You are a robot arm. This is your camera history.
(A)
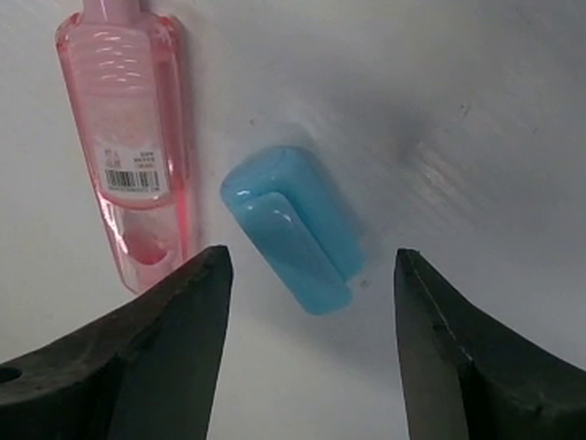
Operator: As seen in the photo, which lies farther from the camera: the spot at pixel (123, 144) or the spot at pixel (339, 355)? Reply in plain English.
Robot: I'd go with the spot at pixel (339, 355).
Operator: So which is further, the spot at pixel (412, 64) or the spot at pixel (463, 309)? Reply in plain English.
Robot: It's the spot at pixel (412, 64).
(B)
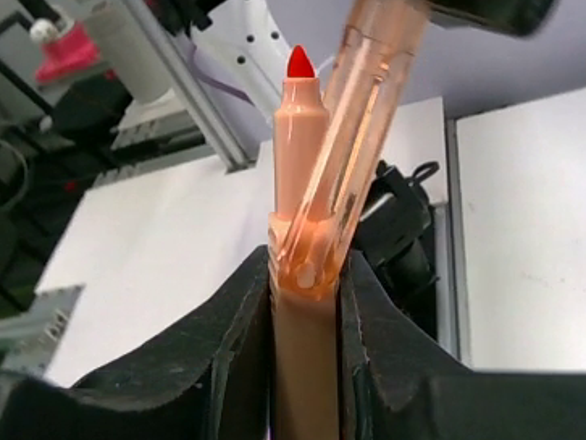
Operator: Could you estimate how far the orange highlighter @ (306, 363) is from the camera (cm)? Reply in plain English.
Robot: It's 11.5 cm away.
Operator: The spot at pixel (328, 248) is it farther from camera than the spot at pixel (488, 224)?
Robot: no
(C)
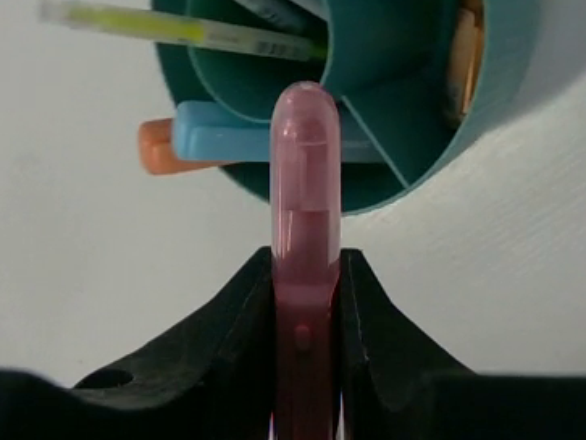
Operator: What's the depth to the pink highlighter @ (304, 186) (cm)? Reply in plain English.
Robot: I'd say 11.4 cm.
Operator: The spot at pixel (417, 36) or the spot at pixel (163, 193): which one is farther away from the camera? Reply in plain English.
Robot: The spot at pixel (163, 193) lies farther out.
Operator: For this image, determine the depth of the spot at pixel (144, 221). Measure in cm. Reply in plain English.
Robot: Estimated at 46.4 cm.
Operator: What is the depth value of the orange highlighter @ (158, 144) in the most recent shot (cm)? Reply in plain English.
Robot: I'd say 25.3 cm.
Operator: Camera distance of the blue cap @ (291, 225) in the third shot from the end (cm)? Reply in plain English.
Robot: The depth is 16.0 cm.
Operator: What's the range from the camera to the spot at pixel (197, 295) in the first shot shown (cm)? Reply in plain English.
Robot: I'd say 11.8 cm.
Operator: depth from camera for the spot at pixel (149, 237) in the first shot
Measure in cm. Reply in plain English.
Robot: That's 17.2 cm.
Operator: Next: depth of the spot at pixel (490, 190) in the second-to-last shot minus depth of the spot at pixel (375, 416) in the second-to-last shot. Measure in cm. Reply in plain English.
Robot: Estimated 64.3 cm.
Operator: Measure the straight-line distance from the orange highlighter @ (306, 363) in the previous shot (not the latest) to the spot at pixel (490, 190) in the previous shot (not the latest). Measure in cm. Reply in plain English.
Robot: Around 61.2 cm.
